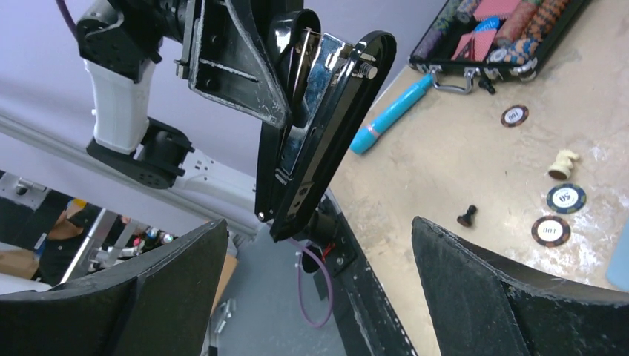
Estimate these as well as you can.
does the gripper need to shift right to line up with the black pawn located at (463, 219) Yes
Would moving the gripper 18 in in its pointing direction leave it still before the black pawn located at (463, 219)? No
